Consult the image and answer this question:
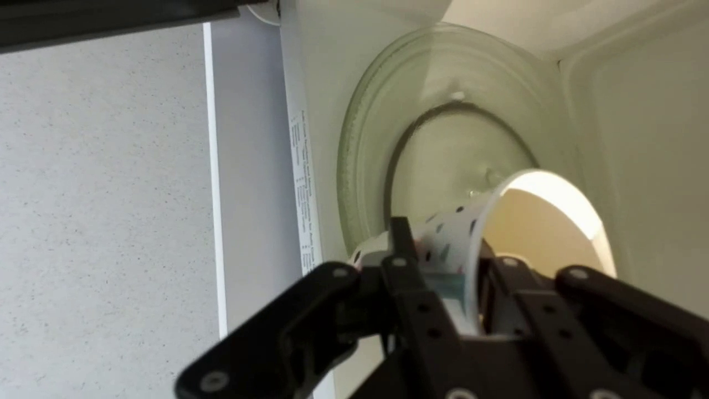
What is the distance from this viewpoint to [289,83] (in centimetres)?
27.4

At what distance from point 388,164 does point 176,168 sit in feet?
1.956

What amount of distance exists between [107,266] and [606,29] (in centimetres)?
74.8

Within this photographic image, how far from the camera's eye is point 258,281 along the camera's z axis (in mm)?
266

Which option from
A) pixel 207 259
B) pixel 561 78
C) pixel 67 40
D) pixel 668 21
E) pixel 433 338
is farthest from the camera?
pixel 207 259

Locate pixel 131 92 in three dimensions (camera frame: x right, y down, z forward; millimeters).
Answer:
(-408, -196, 733)

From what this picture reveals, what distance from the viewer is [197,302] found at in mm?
728

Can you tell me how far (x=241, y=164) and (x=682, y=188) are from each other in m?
0.367

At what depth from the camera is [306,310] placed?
0.336 feet

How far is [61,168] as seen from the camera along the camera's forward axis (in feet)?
2.160

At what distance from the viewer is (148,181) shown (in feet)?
2.370

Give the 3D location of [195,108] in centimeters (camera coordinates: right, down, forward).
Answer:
(-31.5, -17.8, 78.9)

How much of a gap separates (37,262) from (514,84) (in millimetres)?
707

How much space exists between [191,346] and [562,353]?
747mm

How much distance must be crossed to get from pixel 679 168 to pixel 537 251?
25.3 cm

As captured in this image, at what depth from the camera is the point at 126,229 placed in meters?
0.691

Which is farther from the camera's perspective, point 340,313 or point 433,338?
point 340,313

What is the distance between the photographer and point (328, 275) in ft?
0.385

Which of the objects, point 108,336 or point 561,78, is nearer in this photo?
point 561,78

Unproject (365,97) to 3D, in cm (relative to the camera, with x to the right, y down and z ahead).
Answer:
(0.5, -6.8, 27.0)

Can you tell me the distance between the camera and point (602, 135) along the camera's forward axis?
1.316 feet

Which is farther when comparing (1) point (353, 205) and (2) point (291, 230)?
(2) point (291, 230)

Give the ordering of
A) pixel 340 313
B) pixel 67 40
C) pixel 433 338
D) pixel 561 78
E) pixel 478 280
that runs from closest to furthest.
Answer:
pixel 433 338, pixel 340 313, pixel 478 280, pixel 67 40, pixel 561 78
